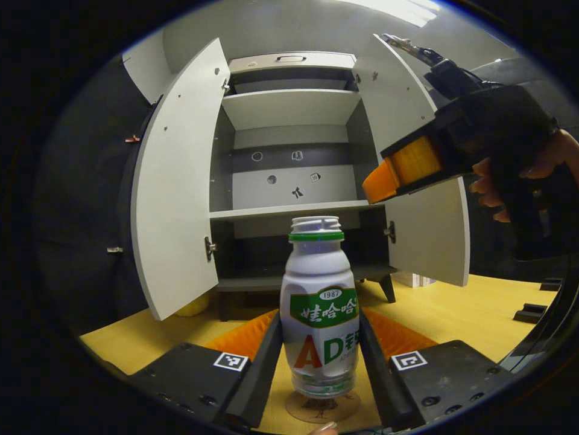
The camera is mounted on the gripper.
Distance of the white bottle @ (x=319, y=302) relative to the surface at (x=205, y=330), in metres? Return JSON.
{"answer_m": 0.503}
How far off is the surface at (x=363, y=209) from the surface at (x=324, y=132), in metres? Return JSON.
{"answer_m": 0.416}
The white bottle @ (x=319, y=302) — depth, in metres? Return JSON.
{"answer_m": 0.103}
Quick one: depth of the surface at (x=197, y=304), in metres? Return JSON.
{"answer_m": 0.504}
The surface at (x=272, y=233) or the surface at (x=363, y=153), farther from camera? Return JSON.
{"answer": "surface at (x=272, y=233)"}
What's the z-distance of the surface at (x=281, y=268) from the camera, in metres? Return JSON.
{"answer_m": 0.642}
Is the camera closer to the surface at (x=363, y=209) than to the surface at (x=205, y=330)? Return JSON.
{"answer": false}
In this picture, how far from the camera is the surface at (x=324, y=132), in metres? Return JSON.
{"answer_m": 0.748}
